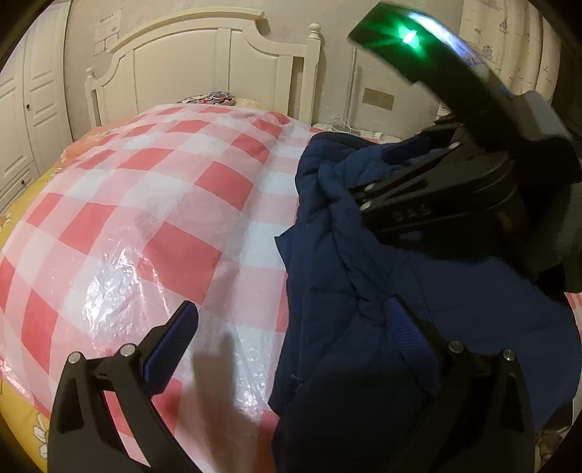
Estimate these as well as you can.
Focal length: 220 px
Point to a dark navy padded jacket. (364, 291)
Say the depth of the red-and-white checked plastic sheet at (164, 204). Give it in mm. 176 mm
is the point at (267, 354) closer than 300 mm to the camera yes
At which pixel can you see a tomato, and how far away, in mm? I don't see any tomato in this image.
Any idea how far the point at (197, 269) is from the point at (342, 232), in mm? 107 mm
